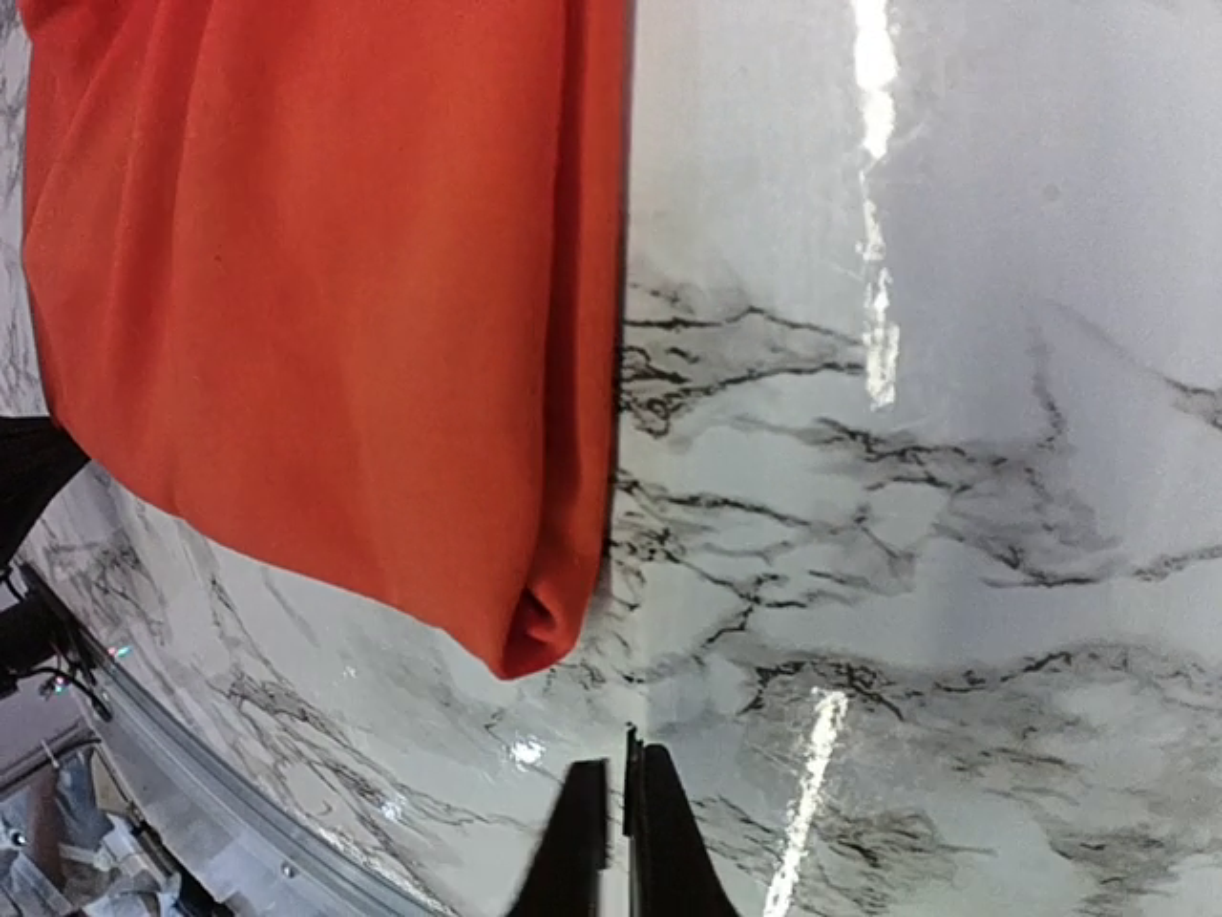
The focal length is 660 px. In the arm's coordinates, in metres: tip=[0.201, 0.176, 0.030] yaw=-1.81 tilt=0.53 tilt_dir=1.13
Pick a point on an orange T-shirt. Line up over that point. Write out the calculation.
Orange T-shirt: pixel (325, 228)
Where the gripper would land: (658, 712)
Offset right in the image: about -0.060 m
Offset up in the image: about 0.082 m
Image right, in the arm's axes = (cos(yaw), sin(yaw)) = (cos(-1.81), sin(-1.81)) = (-0.237, -0.972)
Image up, in the arm's axes = (-sin(yaw), cos(yaw)) = (0.972, -0.237)
Move = offset right * image right + offset up * image up = -0.060 * (-0.237, -0.972) + 0.082 * (0.972, -0.237) = (0.094, 0.039) m
Goal = tip + move = (0.201, 0.176) + (0.094, 0.039) = (0.295, 0.215) m
Length of the move = sqrt(0.094^2 + 0.039^2) = 0.102 m
Lined up to begin with (within 0.02 m)? 0.102 >= 0.02, so no
